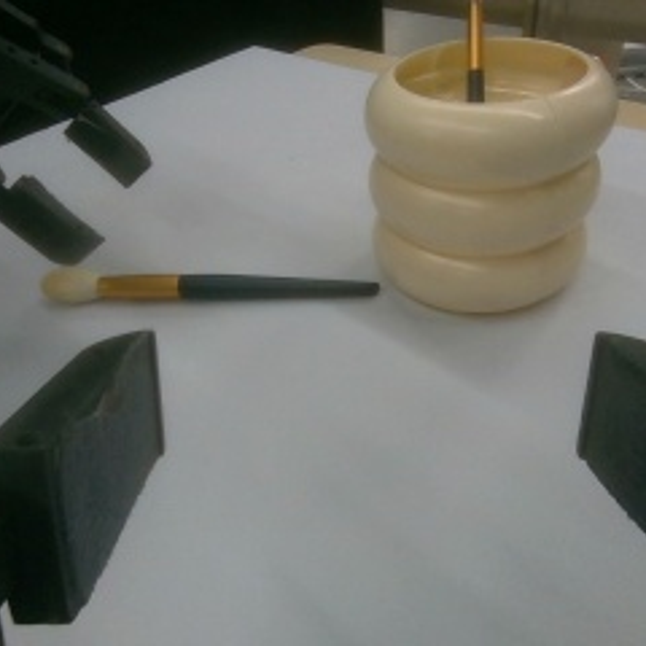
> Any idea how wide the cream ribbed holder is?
Probably around 9.5 centimeters.
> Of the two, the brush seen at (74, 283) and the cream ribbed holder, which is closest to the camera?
That would be the cream ribbed holder.
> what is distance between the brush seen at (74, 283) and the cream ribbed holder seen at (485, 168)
About 21.6 centimeters.
